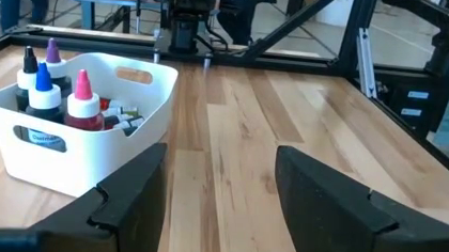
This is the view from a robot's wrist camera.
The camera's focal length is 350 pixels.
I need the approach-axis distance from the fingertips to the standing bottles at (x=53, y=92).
Something like 20.8 cm.

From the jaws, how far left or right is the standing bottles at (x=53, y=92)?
14.5 cm left to line up with the standing bottles at (x=53, y=92).

